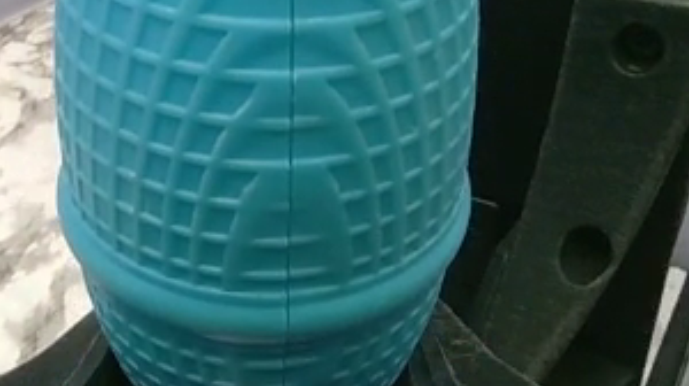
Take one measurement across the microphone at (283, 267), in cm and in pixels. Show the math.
Real size ≈ 3.7 cm
Edges: (81, 267), (446, 267)
Size in pixels = 446 - 81 = 365 px
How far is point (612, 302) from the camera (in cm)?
16.3
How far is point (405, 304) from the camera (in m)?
0.093
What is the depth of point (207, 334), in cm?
8.4
